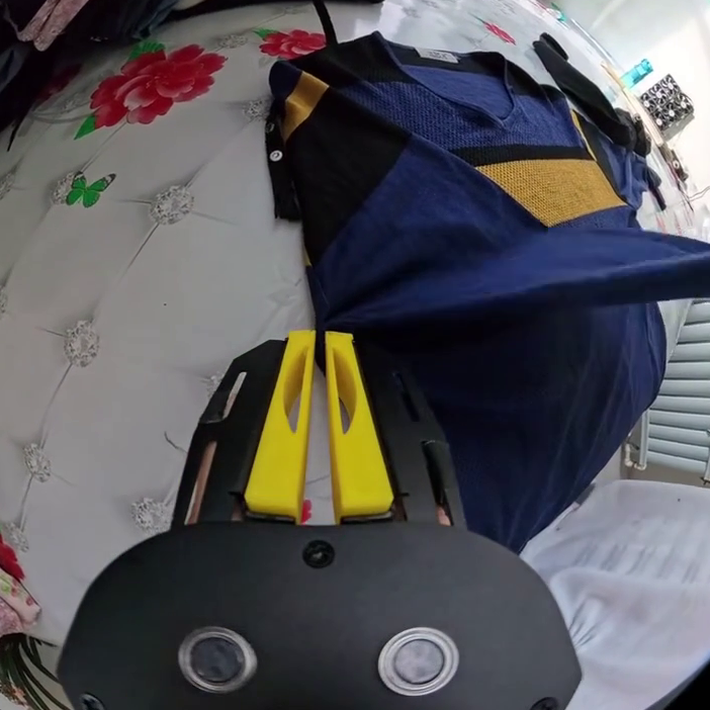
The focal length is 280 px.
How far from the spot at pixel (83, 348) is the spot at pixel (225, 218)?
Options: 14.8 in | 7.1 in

7.1 in

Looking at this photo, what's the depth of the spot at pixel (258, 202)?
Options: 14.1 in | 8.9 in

8.9 in

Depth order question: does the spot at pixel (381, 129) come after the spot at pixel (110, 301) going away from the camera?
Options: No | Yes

Yes

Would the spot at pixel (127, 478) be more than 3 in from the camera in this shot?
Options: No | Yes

Yes

